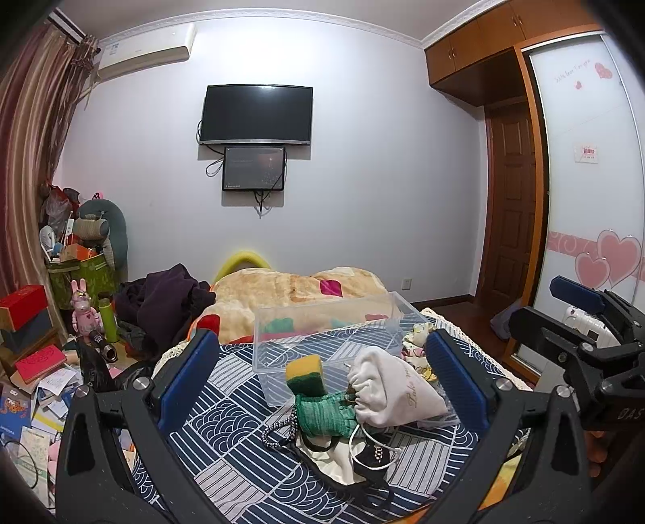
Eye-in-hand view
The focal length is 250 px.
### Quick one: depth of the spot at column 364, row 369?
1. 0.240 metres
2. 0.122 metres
1. 0.240 metres

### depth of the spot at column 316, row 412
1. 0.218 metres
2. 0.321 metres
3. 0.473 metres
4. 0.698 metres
1. 0.218 metres

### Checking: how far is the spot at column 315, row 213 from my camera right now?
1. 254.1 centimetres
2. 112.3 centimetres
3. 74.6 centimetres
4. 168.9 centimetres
4. 168.9 centimetres

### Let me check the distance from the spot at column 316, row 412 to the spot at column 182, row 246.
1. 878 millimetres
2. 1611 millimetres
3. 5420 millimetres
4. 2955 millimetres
2. 1611 millimetres

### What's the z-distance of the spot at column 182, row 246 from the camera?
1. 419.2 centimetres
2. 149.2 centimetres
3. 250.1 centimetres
2. 149.2 centimetres

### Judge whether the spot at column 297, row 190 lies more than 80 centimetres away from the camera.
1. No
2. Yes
2. Yes

